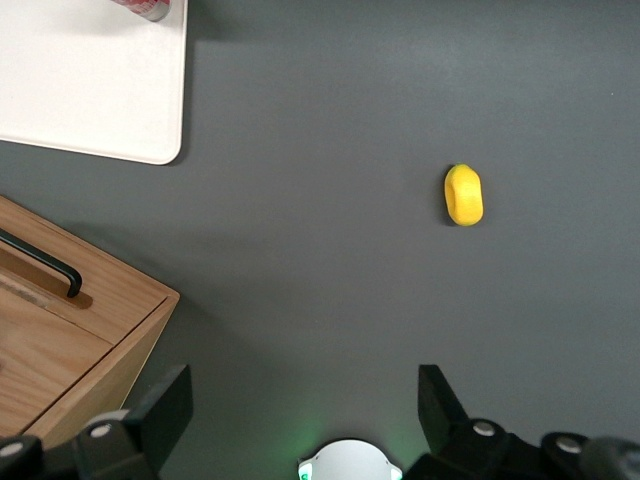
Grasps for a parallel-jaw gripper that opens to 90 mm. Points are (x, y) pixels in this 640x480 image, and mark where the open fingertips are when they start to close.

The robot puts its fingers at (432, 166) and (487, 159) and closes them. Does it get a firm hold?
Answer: No

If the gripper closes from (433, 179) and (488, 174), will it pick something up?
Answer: Yes

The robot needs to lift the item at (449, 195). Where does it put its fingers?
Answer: [[431, 196], [489, 193]]

